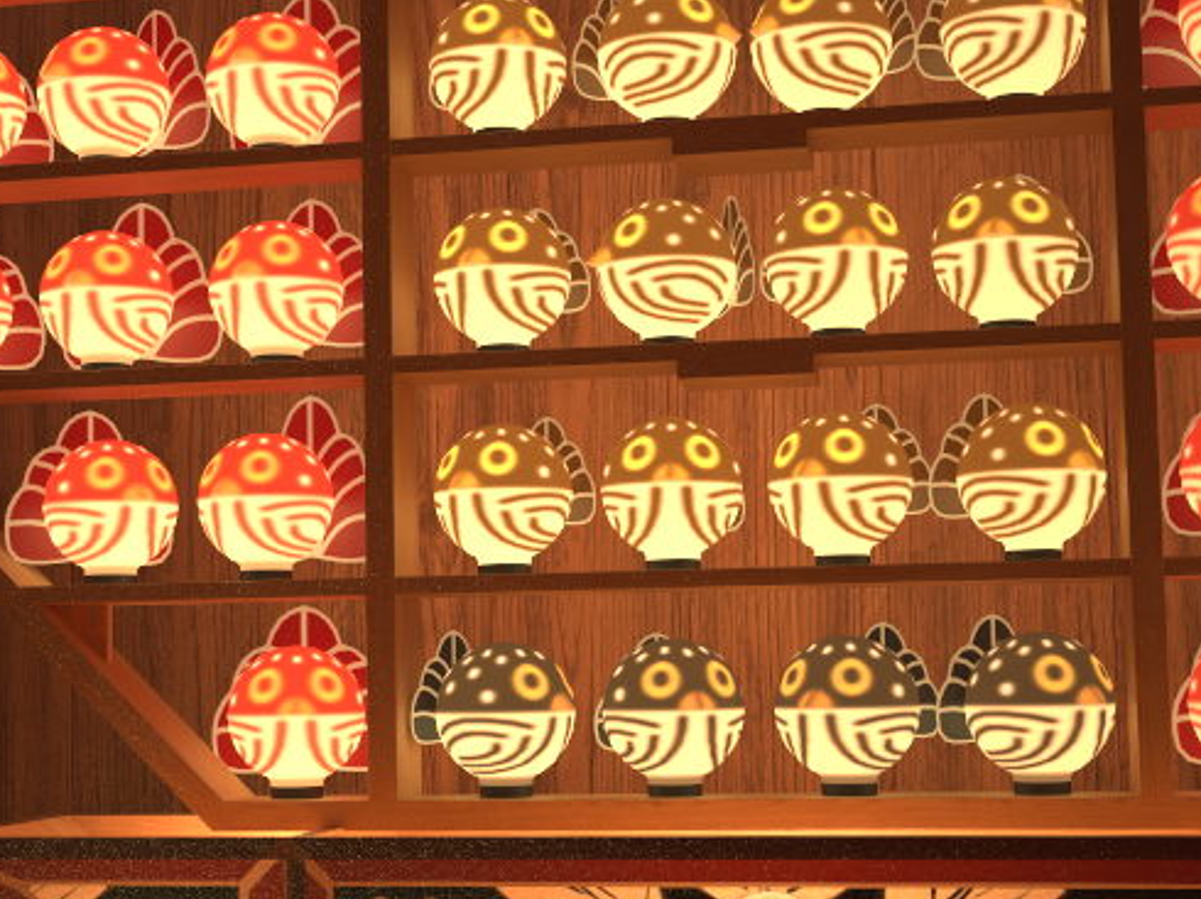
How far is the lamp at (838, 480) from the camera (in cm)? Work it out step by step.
Edges: (767, 488), (925, 488)
Actual size ≈ 15.4 cm
Size in pixels = 925 - 767 = 158 px
Focal length ≈ 2170 px
Depth = focal length · actual size / size in pixels = 2170 · 15.4 / 158 = 211.5 cm
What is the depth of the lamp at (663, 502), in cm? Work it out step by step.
Edges: (672, 420), (672, 568)
Actual size ≈ 14.7 cm
Size in pixels = 568 - 420 = 148 px
Depth = focal length · actual size / size in pixels = 2170 · 14.7 / 148 = 215.5 cm
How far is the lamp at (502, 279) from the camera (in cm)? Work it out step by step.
Edges: (433, 279), (589, 279)
Actual size ≈ 15.8 cm
Size in pixels = 589 - 433 = 156 px
Depth = focal length · actual size / size in pixels = 2170 · 15.8 / 156 = 219.8 cm
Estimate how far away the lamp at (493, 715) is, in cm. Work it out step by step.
Edges: (424, 667), (559, 756)
Actual size ≈ 16.1 cm
Size in pixels = √((559 - 424)² + (756 - 667)²) = 162 px
Depth = focal length · actual size / size in pixels = 2170 · 16.1 / 162 = 215.7 cm
